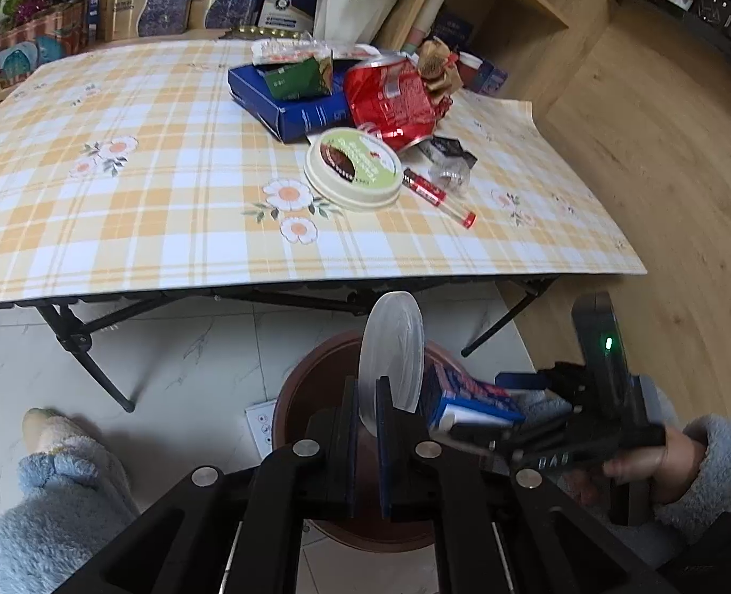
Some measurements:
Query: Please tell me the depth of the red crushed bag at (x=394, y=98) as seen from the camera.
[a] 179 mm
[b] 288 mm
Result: b
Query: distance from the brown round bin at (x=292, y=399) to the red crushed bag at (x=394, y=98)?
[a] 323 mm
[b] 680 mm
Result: a
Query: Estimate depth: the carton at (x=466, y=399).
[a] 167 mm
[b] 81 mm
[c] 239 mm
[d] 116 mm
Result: c
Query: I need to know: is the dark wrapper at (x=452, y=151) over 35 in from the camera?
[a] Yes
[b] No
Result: b
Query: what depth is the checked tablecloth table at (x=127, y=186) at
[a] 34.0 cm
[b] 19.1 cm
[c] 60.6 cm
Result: b
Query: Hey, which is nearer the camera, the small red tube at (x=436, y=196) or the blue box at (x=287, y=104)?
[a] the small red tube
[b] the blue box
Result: b
